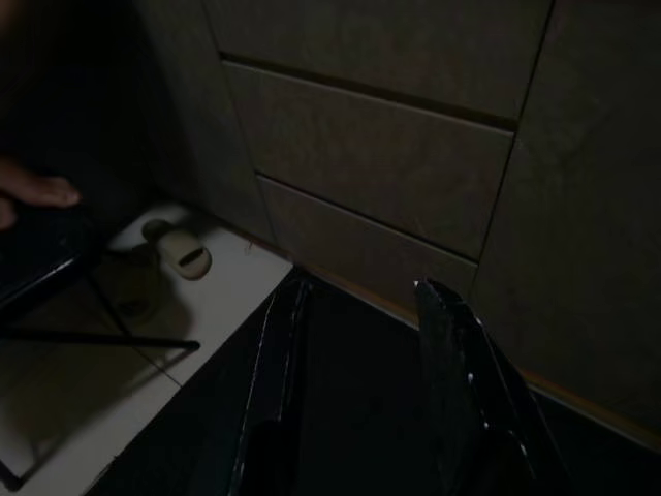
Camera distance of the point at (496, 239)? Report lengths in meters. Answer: 0.579 meters.
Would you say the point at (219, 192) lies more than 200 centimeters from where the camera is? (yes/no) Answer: No.
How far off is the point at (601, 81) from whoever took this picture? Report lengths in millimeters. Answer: 374 millimeters.
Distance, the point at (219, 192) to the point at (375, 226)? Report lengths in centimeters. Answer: 44.5 centimeters.
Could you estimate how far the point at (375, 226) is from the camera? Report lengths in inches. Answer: 28.5 inches.
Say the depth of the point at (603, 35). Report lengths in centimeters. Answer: 35.0 centimeters.
